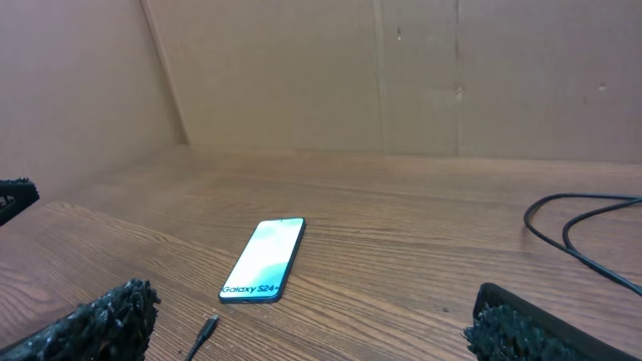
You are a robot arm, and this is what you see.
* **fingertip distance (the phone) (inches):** 12.0
